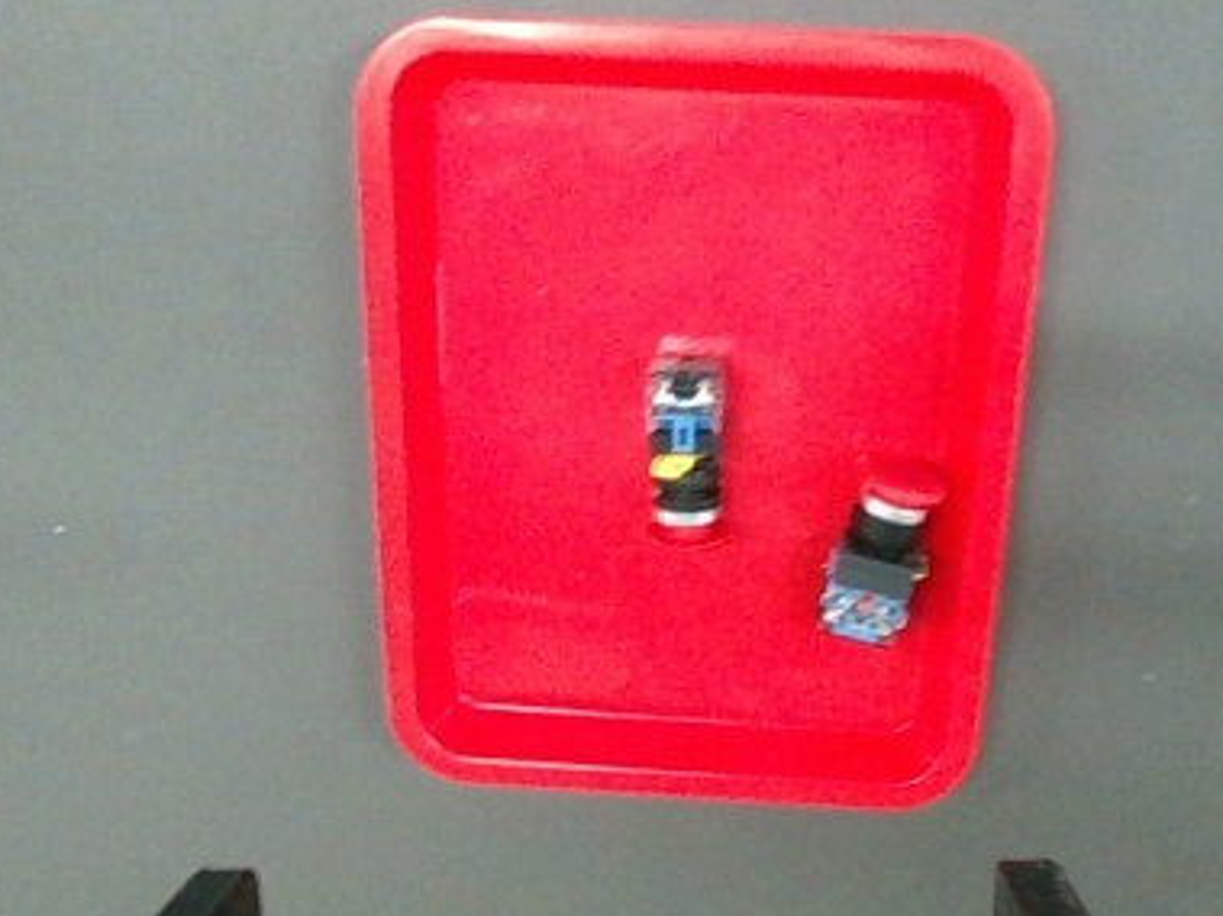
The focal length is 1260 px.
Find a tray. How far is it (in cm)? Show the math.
Location: (546, 333)
Opposite edges: (675, 793), (709, 26)
Span in pixels = √((709 - 675)² + (793 - 26)²) = 768 px
True span ≈ 33.1 cm
Depth = focal length · true span / span in pixels = 1260 · 33.1 / 768 = 54.3 cm
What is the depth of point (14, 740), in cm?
61.1
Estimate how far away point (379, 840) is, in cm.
61.8
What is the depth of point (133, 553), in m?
0.574
